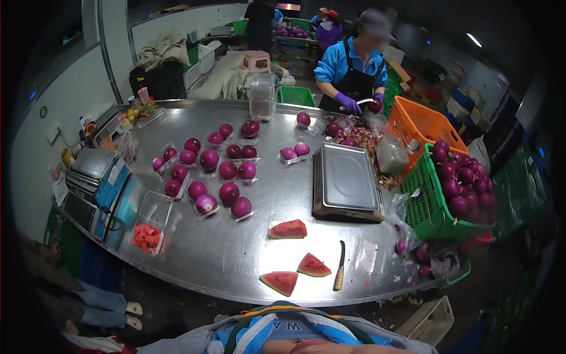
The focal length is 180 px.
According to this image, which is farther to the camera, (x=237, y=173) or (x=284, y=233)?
(x=237, y=173)

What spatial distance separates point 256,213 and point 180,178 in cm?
37.3

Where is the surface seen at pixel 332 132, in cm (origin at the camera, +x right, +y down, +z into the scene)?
(25.7, -23.3, 103.8)

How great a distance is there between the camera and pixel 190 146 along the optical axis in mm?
800

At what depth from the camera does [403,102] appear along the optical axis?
1.007m

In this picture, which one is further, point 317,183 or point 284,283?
point 317,183

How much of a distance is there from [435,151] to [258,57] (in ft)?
6.261

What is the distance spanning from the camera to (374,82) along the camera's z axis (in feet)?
3.267

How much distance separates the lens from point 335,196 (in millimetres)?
690

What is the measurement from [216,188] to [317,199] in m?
0.419

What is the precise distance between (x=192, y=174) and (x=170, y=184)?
0.425 feet

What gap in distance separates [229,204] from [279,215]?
0.208m

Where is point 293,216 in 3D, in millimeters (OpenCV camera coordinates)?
(18, 182, 728)

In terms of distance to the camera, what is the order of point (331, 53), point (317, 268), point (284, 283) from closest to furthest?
1. point (284, 283)
2. point (317, 268)
3. point (331, 53)

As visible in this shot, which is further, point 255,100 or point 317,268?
point 255,100

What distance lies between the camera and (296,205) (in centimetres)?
76.3

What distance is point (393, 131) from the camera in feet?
3.394

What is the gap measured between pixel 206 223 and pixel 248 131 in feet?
1.703

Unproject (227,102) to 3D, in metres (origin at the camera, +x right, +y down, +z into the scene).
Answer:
(-0.425, -0.470, 1.126)

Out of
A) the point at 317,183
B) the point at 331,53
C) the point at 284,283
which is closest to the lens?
the point at 284,283

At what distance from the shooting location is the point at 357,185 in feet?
2.460

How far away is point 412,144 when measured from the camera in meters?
0.801

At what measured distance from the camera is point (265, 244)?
0.661 m
